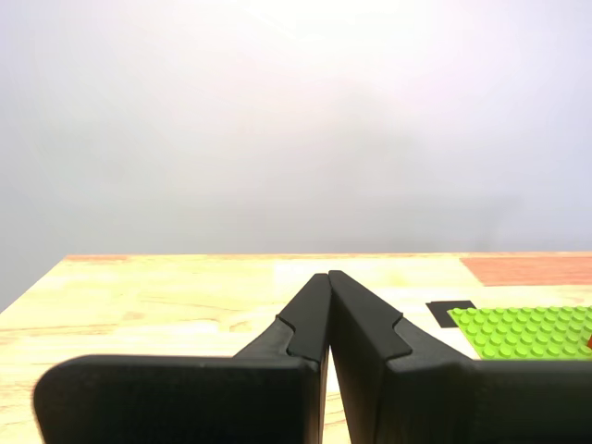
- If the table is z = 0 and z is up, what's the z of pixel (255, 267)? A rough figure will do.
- 0 cm
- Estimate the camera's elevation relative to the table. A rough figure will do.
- 25 cm
